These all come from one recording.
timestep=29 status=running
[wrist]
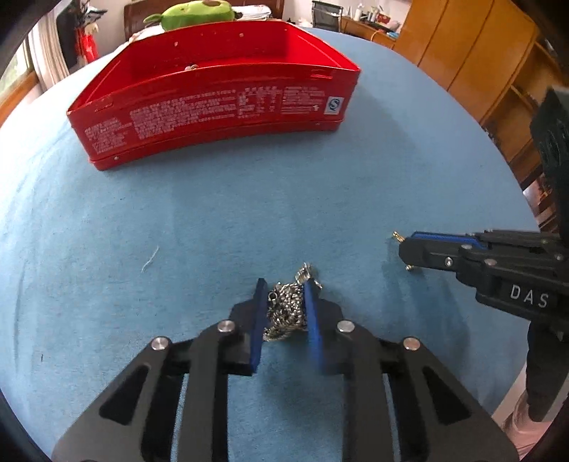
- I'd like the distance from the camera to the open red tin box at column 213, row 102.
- The camera's distance to the open red tin box at column 213, row 102 comes out to 13.3 cm.
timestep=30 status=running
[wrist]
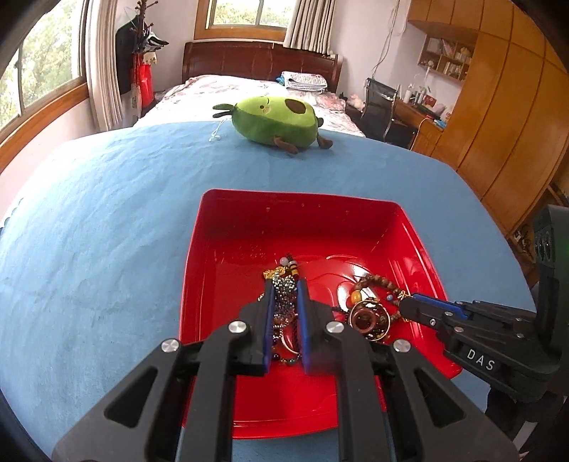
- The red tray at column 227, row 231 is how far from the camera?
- The camera's distance to the red tray at column 227, row 231 comes out to 26.6 cm.
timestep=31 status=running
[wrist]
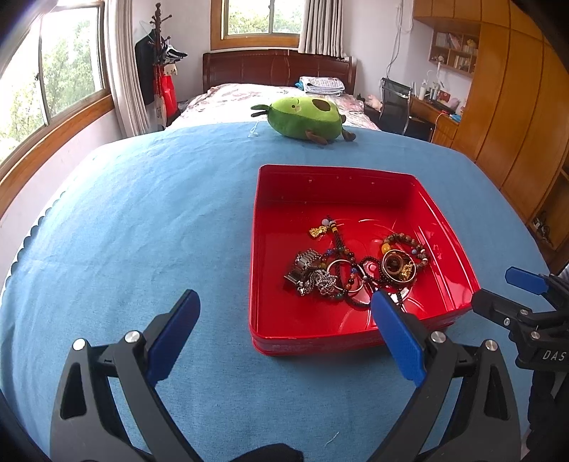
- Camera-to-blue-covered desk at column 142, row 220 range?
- The blue-covered desk at column 142, row 220 lies at roughly 30.1 cm from the camera.
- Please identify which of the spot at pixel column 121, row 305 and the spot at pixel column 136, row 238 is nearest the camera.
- Comparing how far the spot at pixel column 121, row 305 and the spot at pixel column 136, row 238 are from the camera, the nearer is the spot at pixel column 121, row 305.
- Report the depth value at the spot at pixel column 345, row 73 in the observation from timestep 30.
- Relative to the camera, the spot at pixel column 345, row 73 in the observation from timestep 30 sits at a depth of 210.3 cm.
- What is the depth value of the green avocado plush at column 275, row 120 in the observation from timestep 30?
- The z-distance from the camera to the green avocado plush at column 275, row 120 in the observation from timestep 30 is 38.3 cm.
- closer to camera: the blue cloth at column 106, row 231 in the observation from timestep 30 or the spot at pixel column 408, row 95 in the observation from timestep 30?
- Comparing the blue cloth at column 106, row 231 in the observation from timestep 30 and the spot at pixel column 408, row 95 in the observation from timestep 30, the smaller distance from the camera belongs to the blue cloth at column 106, row 231 in the observation from timestep 30.
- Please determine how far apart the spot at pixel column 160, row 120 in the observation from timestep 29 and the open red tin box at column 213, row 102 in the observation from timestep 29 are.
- The distance from the spot at pixel column 160, row 120 in the observation from timestep 29 to the open red tin box at column 213, row 102 in the observation from timestep 29 is 4.2 cm.
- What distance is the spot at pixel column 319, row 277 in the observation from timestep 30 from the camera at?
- The z-distance from the camera to the spot at pixel column 319, row 277 in the observation from timestep 30 is 25.7 cm.
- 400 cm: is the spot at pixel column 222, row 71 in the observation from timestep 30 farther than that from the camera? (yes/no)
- No
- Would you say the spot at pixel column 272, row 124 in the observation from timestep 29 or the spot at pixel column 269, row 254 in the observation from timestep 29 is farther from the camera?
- Comparing the spot at pixel column 269, row 254 in the observation from timestep 29 and the spot at pixel column 272, row 124 in the observation from timestep 29, the more distant object is the spot at pixel column 272, row 124 in the observation from timestep 29.
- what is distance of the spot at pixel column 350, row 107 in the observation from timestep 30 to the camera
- The distance between the lens and the spot at pixel column 350, row 107 in the observation from timestep 30 is 215.7 cm.
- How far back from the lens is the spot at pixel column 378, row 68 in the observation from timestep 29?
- The spot at pixel column 378, row 68 in the observation from timestep 29 lies at roughly 34.0 cm from the camera.
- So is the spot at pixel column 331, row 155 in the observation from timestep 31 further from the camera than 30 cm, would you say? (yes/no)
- Yes
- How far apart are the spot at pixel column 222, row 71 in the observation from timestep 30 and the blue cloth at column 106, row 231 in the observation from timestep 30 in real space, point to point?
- The spot at pixel column 222, row 71 in the observation from timestep 30 and the blue cloth at column 106, row 231 in the observation from timestep 30 sit about 250.4 cm from each other.
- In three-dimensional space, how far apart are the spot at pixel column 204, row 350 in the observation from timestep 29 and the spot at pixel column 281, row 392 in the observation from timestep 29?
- Measured in 3D, the distance from the spot at pixel column 204, row 350 in the observation from timestep 29 to the spot at pixel column 281, row 392 in the observation from timestep 29 is 6.7 cm.
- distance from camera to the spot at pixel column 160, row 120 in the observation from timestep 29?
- The z-distance from the camera to the spot at pixel column 160, row 120 in the observation from timestep 29 is 12.8 cm.
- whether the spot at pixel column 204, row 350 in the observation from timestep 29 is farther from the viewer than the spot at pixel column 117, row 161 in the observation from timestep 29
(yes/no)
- No
